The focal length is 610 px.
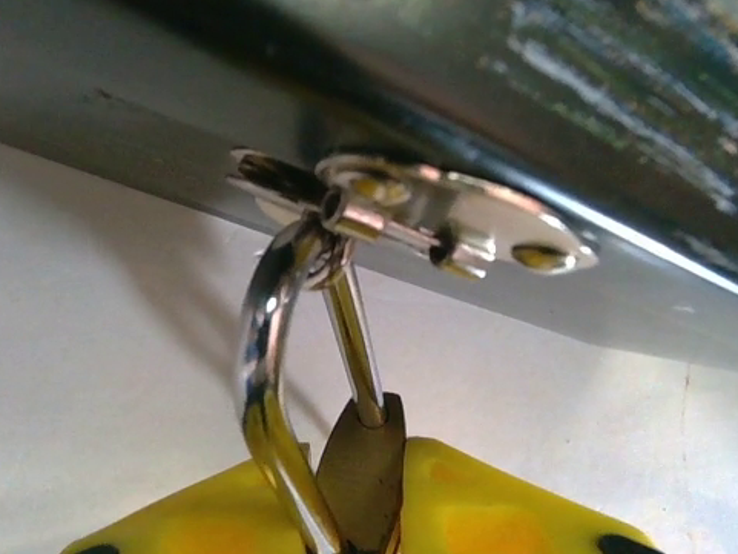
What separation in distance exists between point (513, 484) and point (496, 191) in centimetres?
4.4

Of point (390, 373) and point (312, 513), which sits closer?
point (312, 513)

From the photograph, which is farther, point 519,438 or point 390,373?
point 519,438

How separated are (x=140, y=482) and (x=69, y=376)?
0.076 ft

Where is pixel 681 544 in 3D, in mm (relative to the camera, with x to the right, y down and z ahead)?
(95, 81, 189)

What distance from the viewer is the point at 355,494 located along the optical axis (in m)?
0.085

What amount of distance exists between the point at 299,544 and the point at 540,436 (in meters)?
0.106

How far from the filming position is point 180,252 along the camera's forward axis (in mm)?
109

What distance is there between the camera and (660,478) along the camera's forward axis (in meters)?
0.183

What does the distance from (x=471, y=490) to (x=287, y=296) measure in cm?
3.6

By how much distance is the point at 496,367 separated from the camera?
0.148m

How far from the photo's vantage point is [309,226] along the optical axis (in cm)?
6.2

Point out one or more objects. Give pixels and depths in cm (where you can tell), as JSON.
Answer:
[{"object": "starry-night box", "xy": [652, 23]}, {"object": "thin polished shackle", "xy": [266, 346], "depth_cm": 5.9}, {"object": "padlock", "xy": [358, 461], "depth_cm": 9.0}]

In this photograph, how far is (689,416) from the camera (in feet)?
0.616

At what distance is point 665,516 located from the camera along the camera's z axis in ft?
0.605

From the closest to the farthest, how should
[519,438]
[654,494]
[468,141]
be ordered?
[468,141] → [519,438] → [654,494]

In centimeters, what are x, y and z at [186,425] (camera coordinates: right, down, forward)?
(-3.4, 2.7, 11.1)

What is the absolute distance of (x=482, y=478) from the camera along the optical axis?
8.0cm
